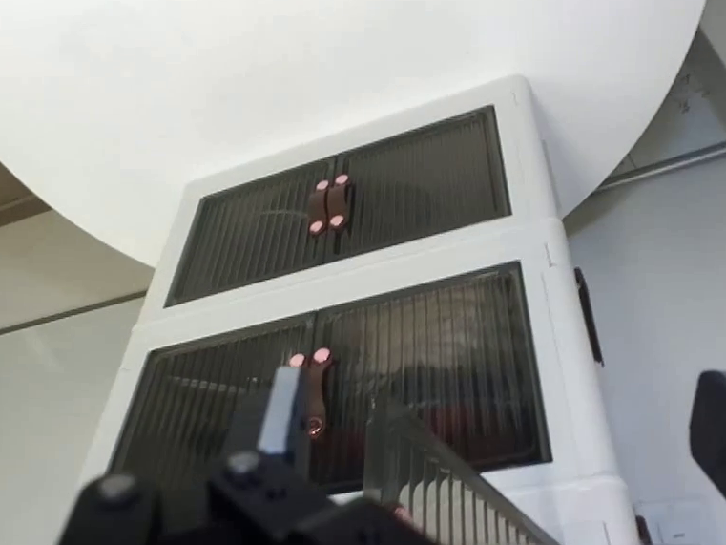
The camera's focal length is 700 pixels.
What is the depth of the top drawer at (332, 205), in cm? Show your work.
Real size ≈ 37.7 cm
Endpoints: (185, 245), (501, 160)
Size in the image = √((501 − 185)² + (245 − 160)²) = 327 px
Distance = focal length × real size / size in the image = 700 × 37.7 / 327 = 80.7 cm
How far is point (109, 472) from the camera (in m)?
0.62
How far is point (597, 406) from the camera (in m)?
0.48
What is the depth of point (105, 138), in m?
0.89
